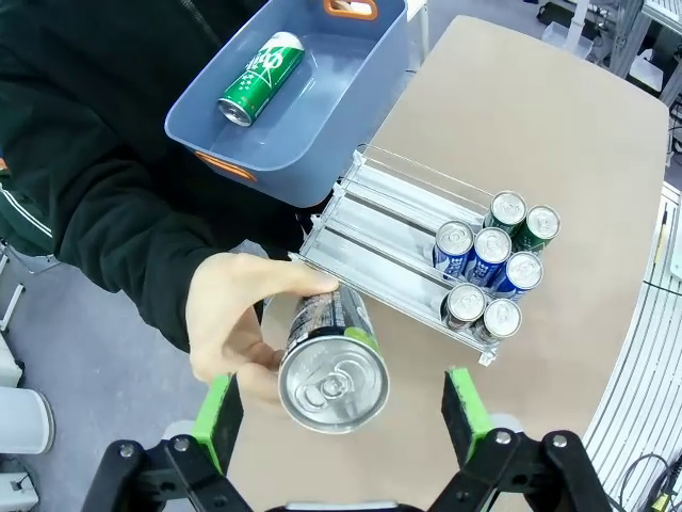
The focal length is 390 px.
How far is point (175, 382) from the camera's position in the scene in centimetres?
158.8

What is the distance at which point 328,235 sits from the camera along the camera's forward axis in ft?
2.247

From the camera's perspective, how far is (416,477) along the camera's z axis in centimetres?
53.6

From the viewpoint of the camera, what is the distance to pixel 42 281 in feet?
6.354

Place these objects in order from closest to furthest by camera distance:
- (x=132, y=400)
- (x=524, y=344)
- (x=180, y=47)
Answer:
(x=180, y=47) < (x=524, y=344) < (x=132, y=400)

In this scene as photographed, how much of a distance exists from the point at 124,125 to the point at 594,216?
78.5 centimetres

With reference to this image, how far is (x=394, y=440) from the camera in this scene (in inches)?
22.14

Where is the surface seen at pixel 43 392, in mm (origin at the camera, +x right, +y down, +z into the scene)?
(-1788, 795, 1683)

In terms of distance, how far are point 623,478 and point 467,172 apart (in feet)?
2.393

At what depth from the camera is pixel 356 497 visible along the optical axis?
1.775 ft

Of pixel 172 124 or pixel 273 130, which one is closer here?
pixel 172 124

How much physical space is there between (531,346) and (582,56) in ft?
6.512

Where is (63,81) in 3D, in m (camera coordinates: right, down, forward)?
(-0.342, -0.217, 0.343)

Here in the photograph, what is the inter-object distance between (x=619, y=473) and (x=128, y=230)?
944 mm

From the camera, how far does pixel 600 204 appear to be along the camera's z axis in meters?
0.609

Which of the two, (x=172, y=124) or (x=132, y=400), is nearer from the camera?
(x=172, y=124)

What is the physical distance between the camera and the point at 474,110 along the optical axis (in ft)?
2.342

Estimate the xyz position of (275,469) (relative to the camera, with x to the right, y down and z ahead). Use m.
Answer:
(-0.114, 0.359, 0.577)

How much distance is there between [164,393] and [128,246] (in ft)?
5.078

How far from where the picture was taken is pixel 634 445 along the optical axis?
0.567m

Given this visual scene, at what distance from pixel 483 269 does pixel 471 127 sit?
0.341 meters

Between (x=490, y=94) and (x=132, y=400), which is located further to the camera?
(x=132, y=400)

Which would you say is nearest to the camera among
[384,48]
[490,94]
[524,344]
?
[384,48]
